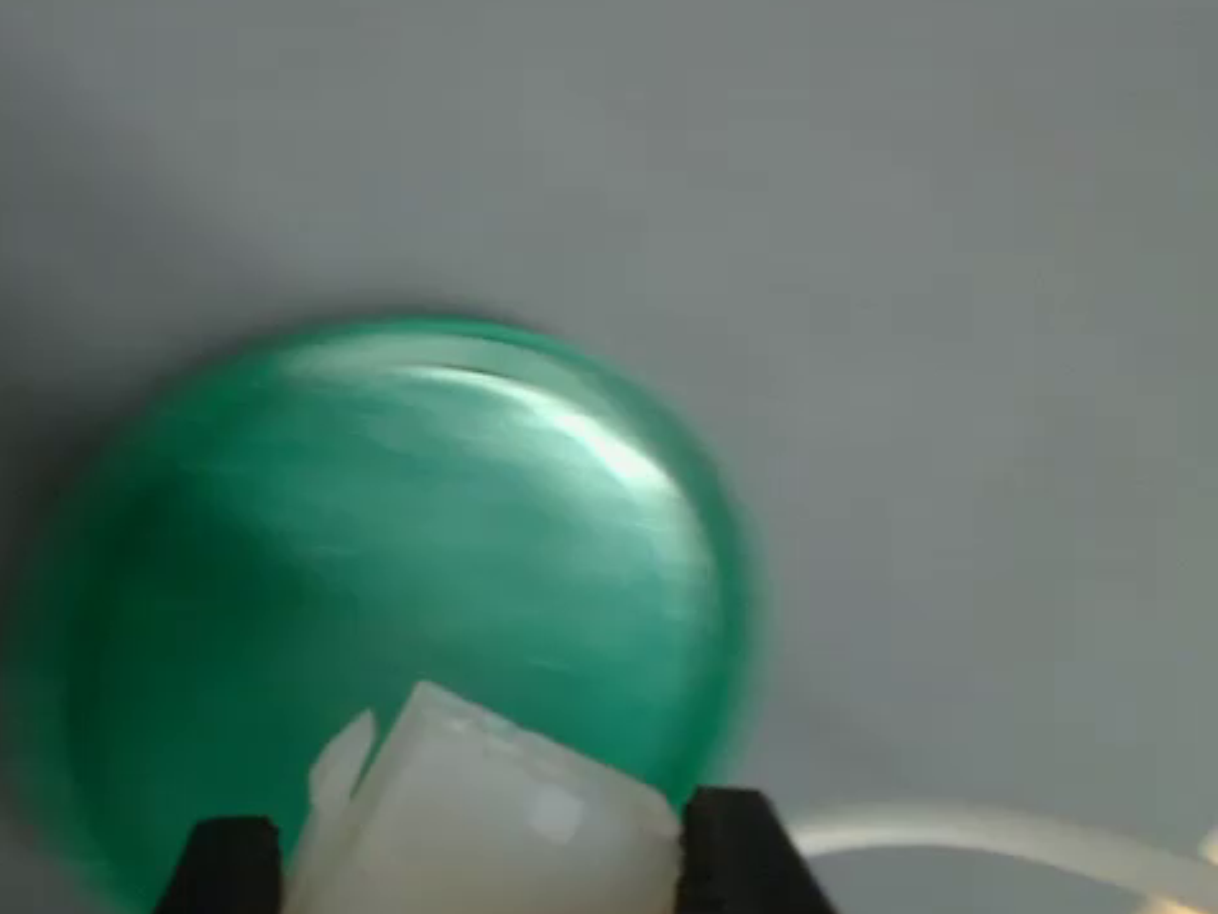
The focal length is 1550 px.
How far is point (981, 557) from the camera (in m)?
0.203
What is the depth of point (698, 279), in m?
0.186
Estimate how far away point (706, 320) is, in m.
0.188
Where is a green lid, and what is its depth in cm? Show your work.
Pixel: (358, 511)
Opposite edges: (4, 674), (735, 515)
Size in pixels = sqrt((735 - 4)^2 + (674 - 515)^2) = 748 px
True size: about 9.2 cm
Depth = focal length * true size / size in pixels = 1550 * 9.2 / 748 = 19.1 cm
